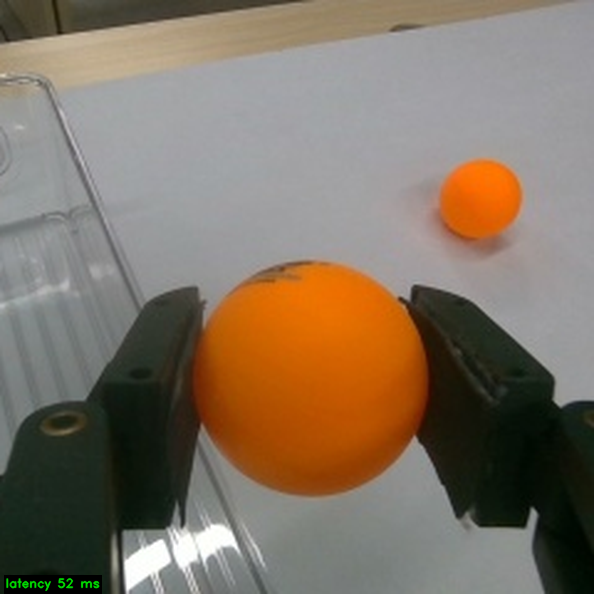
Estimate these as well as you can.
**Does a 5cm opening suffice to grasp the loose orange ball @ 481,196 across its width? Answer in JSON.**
{"value": true}

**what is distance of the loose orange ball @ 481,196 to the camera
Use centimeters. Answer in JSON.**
{"value_cm": 26.3}

